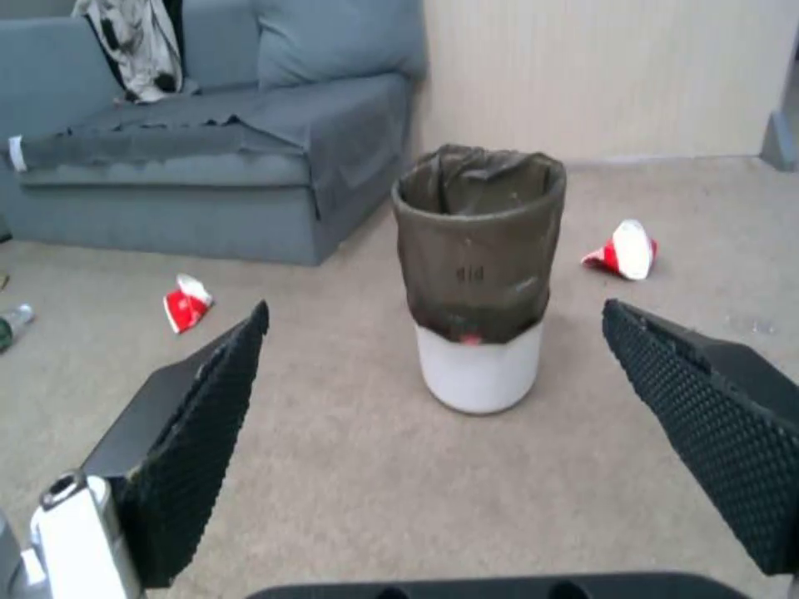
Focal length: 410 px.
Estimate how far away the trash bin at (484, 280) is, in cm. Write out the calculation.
Actual span: about 21.3 cm
Endpoints: (403, 273), (548, 287)
Apparent span = sqrt((548 - 403)^2 + (287 - 273)^2) = 146 px
Distance from the camera = focal length * actual span / apparent span = 410 * 21.3 / 146 = 59.8 cm
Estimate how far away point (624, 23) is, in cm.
134.8
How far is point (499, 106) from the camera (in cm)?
156.3
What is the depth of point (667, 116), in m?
1.413
